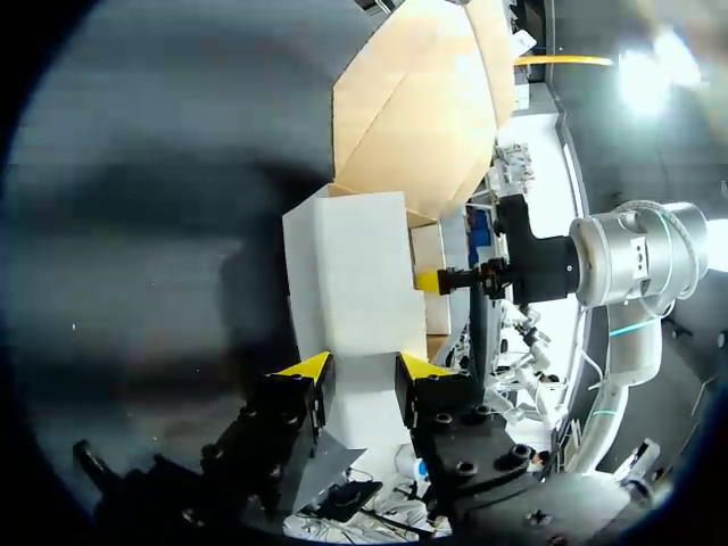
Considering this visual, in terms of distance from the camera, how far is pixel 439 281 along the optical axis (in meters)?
0.255

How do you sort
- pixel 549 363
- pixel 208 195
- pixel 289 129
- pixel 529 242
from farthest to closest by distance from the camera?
1. pixel 549 363
2. pixel 529 242
3. pixel 289 129
4. pixel 208 195

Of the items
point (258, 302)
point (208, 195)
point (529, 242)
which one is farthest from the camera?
point (529, 242)

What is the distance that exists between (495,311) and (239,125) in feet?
5.867

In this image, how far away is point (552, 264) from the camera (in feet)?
0.595

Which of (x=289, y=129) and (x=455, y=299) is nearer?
(x=289, y=129)

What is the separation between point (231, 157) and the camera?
106mm

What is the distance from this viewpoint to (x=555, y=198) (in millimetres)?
3514

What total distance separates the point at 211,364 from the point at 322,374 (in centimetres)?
5.6

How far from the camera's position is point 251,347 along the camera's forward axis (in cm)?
11.2

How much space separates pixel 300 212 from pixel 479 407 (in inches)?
4.59

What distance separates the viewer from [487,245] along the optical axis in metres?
4.012

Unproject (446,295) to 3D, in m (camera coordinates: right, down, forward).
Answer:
(0.092, 0.032, 0.264)

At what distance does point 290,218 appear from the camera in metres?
0.126

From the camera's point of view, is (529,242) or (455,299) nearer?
(529,242)

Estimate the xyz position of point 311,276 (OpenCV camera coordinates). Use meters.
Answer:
(-0.026, 0.005, 0.111)

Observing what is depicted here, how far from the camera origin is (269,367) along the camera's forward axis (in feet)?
0.389

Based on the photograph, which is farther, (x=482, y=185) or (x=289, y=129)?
(x=482, y=185)

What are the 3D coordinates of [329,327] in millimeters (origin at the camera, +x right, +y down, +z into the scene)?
(-17, 28, 108)

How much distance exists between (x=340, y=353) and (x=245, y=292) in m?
0.057

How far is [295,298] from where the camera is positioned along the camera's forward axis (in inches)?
5.06

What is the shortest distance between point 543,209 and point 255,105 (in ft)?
16.813

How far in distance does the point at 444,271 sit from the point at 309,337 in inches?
7.00
